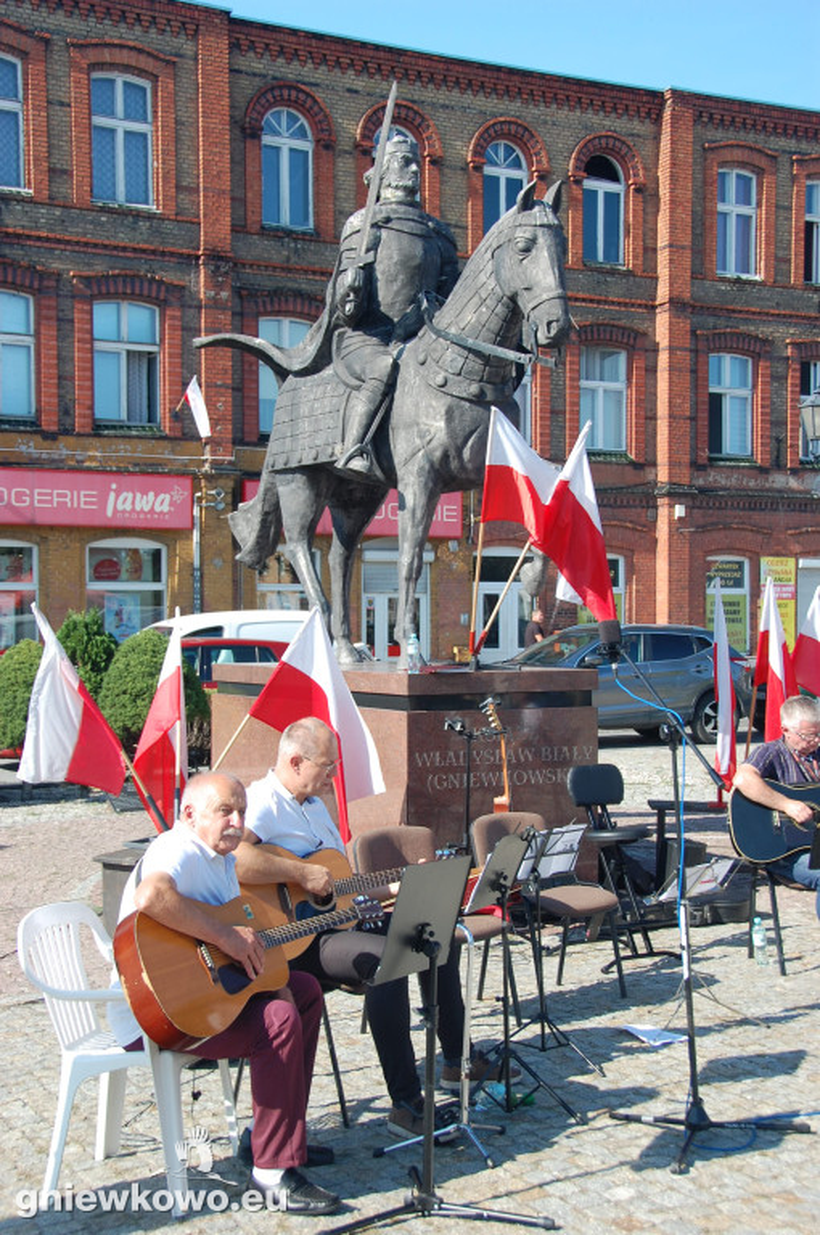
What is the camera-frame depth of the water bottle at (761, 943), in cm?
726.2
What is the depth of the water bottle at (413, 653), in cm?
844.5
